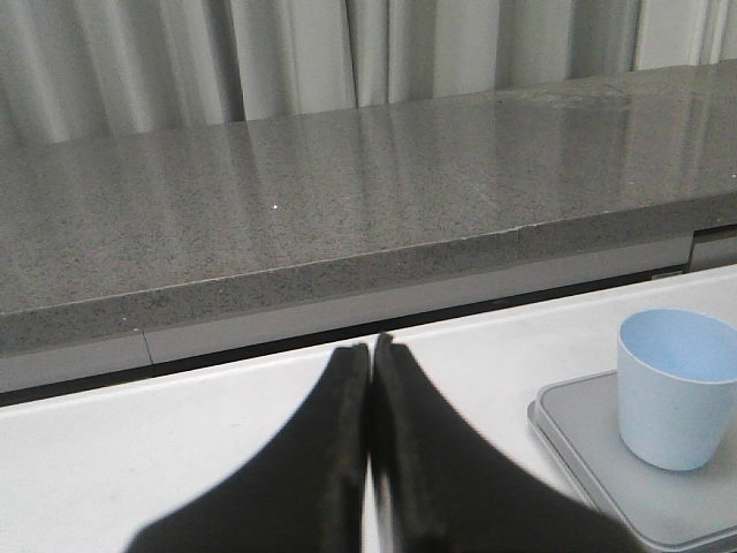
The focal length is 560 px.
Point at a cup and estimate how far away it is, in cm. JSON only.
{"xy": [676, 356], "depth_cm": 37.4}
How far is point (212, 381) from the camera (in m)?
0.54
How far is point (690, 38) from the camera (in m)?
1.19
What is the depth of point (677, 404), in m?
0.33
